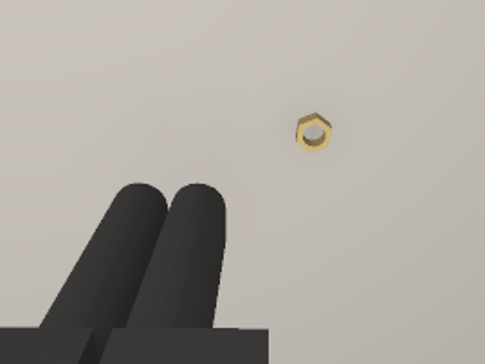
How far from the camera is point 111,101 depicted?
15.9cm

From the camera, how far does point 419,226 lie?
17.3 centimetres

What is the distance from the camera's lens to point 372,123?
0.158 meters

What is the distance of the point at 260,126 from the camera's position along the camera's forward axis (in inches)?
6.31

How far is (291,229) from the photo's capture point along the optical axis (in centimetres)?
17.6

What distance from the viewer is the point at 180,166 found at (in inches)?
6.59

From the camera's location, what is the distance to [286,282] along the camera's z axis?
7.31 inches

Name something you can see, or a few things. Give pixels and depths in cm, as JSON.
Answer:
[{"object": "nut", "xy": [314, 143], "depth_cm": 15.9}]
